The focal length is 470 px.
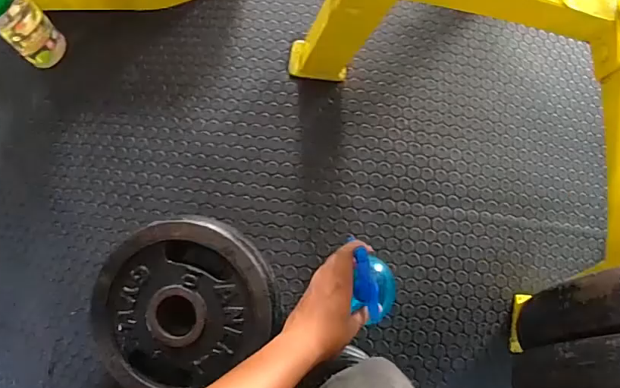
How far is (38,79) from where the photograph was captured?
0.728m

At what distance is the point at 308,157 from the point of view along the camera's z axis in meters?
0.719

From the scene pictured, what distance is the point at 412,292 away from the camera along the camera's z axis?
0.682m

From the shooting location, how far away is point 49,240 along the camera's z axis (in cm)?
68.0

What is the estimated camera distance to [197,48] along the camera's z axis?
2.440ft

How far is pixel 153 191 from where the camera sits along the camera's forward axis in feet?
2.290

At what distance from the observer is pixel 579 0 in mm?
447

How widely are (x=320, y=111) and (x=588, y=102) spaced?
51.0cm

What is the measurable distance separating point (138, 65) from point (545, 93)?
711mm

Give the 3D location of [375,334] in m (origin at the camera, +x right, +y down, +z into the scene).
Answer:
(0.099, 0.208, 0.669)

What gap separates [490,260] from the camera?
2.263 feet

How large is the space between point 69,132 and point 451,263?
658 millimetres

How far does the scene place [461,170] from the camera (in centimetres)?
71.8

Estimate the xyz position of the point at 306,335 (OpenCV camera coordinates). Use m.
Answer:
(-0.003, 0.146, 0.470)

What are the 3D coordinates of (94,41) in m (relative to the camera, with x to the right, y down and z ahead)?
(-0.377, -0.272, 0.733)
